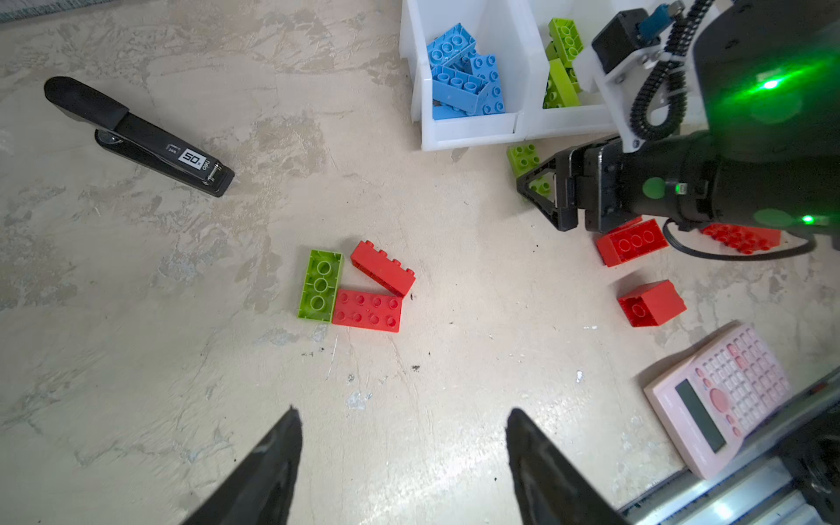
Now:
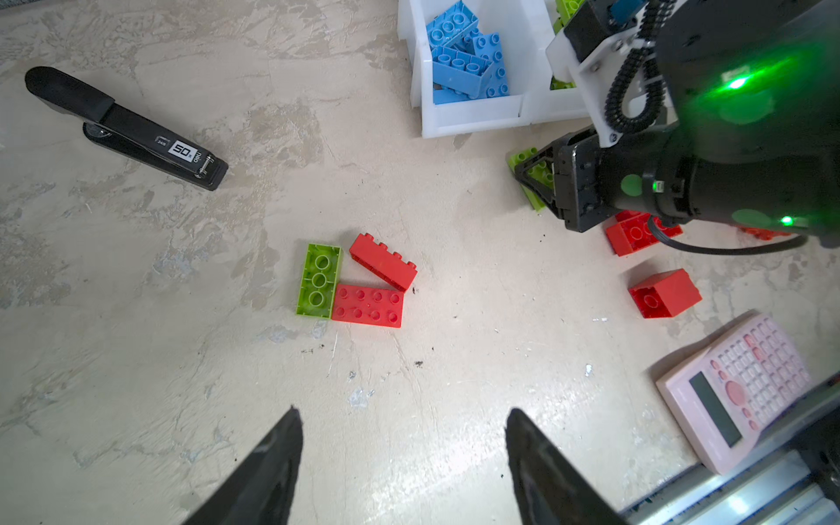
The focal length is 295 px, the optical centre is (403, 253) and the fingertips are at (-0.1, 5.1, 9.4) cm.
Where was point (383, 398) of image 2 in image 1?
[381, 401]
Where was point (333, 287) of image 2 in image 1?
[334, 292]
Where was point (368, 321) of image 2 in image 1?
[367, 325]
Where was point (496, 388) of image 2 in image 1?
[490, 393]
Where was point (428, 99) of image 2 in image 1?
[428, 114]
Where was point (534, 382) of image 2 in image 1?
[527, 388]
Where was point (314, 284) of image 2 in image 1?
[316, 289]
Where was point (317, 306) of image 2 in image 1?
[318, 310]
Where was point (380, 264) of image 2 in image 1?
[379, 270]
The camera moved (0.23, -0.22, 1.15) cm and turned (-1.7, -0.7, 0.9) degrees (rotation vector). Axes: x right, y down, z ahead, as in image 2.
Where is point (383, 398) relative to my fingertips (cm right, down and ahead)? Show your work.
Same point in image 1: (381, 401)
Lens distortion: small
With the camera's turn undone = (381, 401) rotated by (1.7, 0.7, -0.9) degrees = (387, 390)
Disparity in y = 390 − 398 = -8 px, too small to triangulate
Estimated depth ≈ 27.2 cm
Right of the camera ≈ -1.9 cm
Down from the camera ≈ 12.6 cm
From the fingertips = (right, down, depth) − fingertips = (-1.9, 12.6, 27.2) − (-0.1, 5.1, 9.4) = (-1.8, 7.5, 17.8) cm
Would closing now pinch that exact spot? no
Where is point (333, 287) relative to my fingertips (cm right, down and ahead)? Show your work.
Same point in image 1: (334, 292)
Lens distortion: small
With the camera's turn undone = (334, 292) rotated by (1.7, 0.7, -0.9) degrees = (339, 284)
Disparity in x = 339 − 333 = 6 px, too small to triangulate
Estimated depth ≈ 26.8 cm
Right of the camera ≈ -6.4 cm
Down from the camera ≈ 2.9 cm
From the fingertips = (right, down, depth) − fingertips = (-6.4, 2.9, 26.8) − (-0.1, 5.1, 9.4) = (-6.3, -2.2, 17.4) cm
Would closing now pinch that exact spot? no
